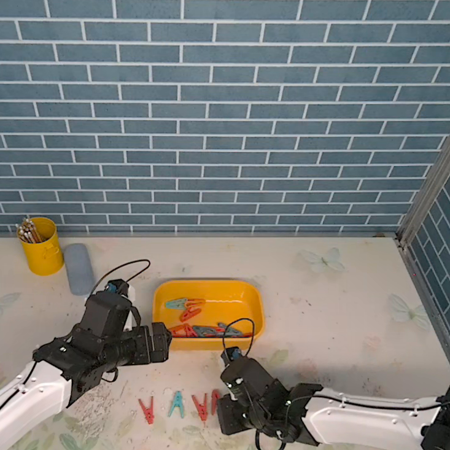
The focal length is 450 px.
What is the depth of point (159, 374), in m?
0.97
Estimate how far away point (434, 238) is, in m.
1.16
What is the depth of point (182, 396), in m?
0.94
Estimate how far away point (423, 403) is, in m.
0.52
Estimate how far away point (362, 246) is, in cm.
122.9
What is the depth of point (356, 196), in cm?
117.3
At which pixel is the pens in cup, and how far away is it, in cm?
(26, 231), 100.0 cm
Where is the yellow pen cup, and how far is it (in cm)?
(45, 256), 107.7 cm
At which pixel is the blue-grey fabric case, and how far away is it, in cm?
(80, 271), 112.5 cm
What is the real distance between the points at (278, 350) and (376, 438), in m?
0.46
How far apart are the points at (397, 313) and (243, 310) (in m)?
0.37
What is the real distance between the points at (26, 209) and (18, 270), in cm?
16.9
